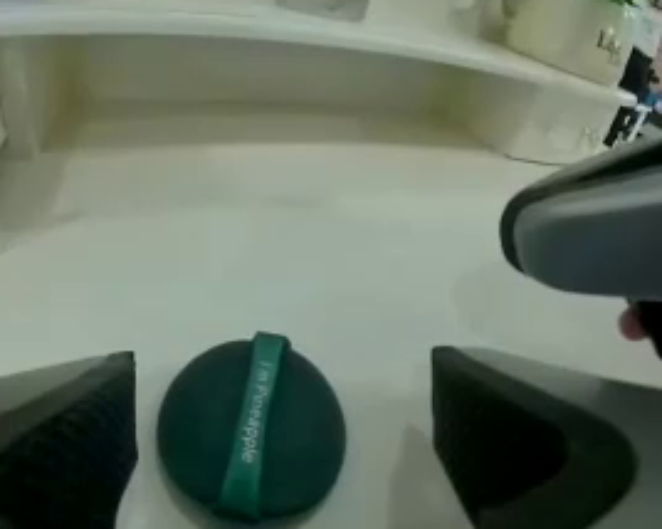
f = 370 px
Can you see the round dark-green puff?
Yes.
